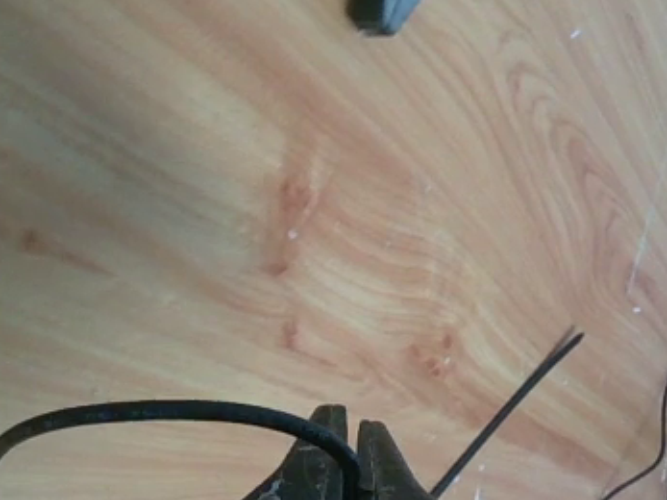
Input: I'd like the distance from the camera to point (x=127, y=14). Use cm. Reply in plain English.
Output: The range from the camera to point (x=127, y=14) is 15.5 centimeters.
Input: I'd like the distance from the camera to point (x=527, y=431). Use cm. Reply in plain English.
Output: The range from the camera to point (x=527, y=431) is 31.9 centimeters.
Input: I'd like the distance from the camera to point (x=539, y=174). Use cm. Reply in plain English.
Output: The range from the camera to point (x=539, y=174) is 29.0 centimeters.
